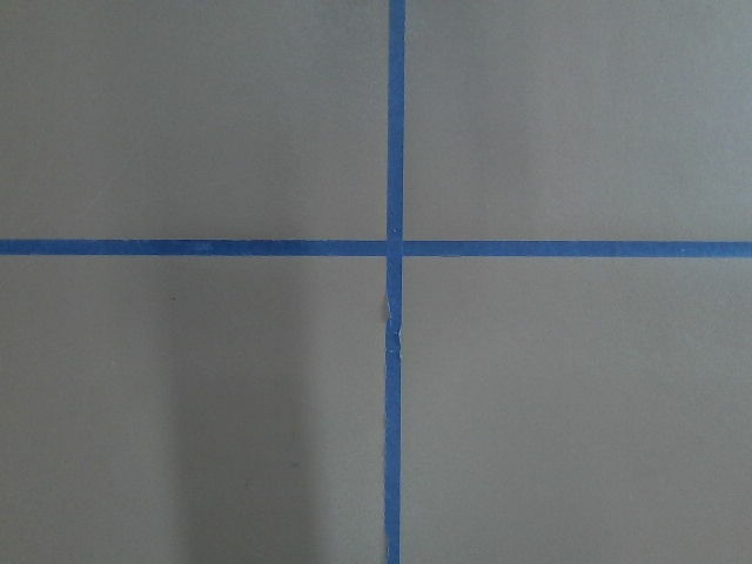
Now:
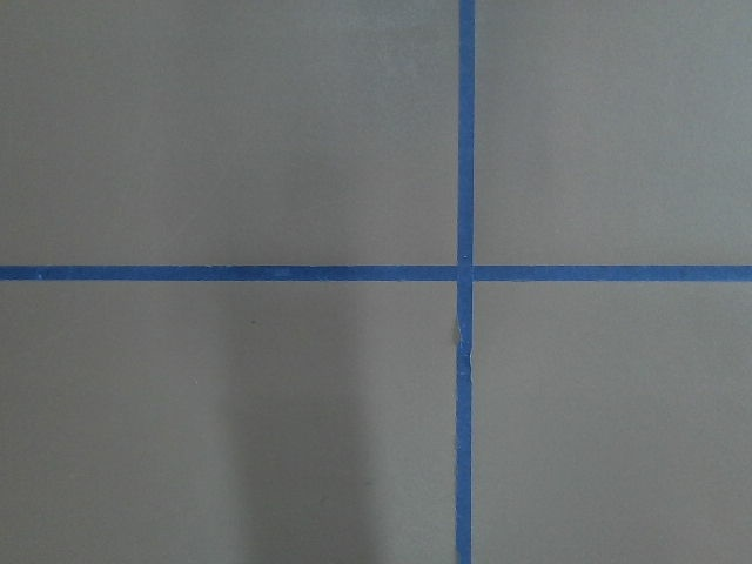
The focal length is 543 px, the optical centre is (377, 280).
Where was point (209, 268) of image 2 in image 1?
[126, 242]
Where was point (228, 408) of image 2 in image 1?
[147, 389]
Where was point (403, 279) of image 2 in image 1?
[331, 254]
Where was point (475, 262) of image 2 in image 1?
[404, 237]
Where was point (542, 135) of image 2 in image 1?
[473, 107]
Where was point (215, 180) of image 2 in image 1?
[131, 148]
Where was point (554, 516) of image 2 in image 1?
[483, 494]
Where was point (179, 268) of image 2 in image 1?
[93, 242]
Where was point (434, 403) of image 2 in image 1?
[362, 382]
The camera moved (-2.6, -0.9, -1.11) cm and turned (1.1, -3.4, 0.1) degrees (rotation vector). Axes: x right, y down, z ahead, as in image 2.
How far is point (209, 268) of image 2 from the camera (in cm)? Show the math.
Match in image 1: (126, 242)
Lens distortion: small
With the camera's turn undone = (126, 242) rotated by (-1.1, 3.4, -0.1) degrees = (164, 254)
Shift in x = 164 - 209 = -45 px
Pixels from centre = 164 - 377 = -213 px
Depth = (focal length · move right - pixels from centre · move ahead) / shift = (543 · (-2.6) - (-213) · (-1.11)) / (-45) = (-1411.8 - 236.43) / (-45) = -1648.23 / (-45) = 36.6 cm
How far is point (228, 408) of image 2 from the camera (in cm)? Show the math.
Match in image 1: (147, 389)
Lens distortion: small
With the camera's turn undone = (147, 389) rotated by (-1.1, 3.4, -0.1) degrees = (183, 398)
Shift in x = 183 - 228 = -45 px
Pixels from centre = 183 - 377 = -194 px
Depth = (focal length · move right - pixels from centre · move ahead) / shift = (543 · (-2.6) - (-194) · (-1.11)) / (-45) = (-1411.8 - 215.34) / (-45) = -1627.14 / (-45) = 36.2 cm
